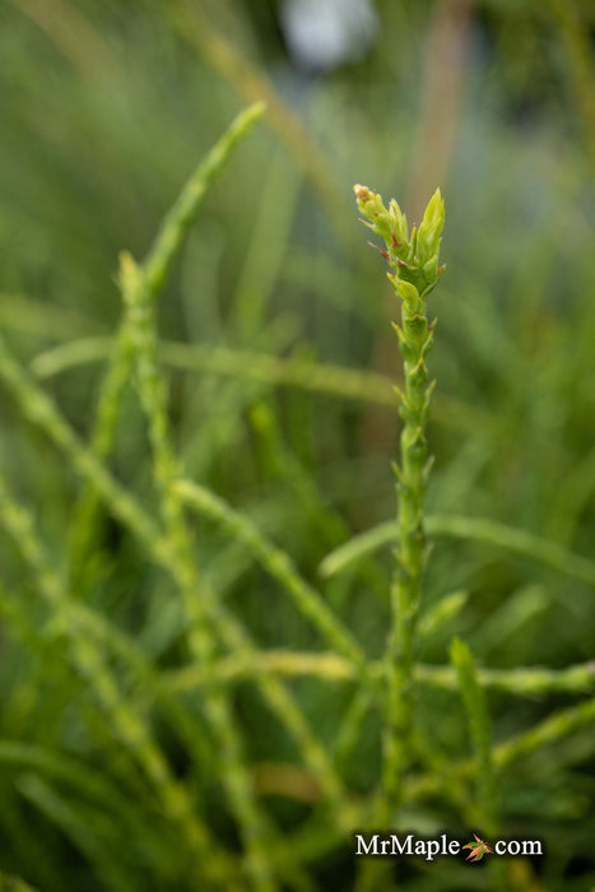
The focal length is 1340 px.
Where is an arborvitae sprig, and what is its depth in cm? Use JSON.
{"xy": [415, 451], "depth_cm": 18.8}
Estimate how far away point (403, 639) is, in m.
0.20
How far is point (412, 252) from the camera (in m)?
0.17
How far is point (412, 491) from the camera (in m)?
0.19
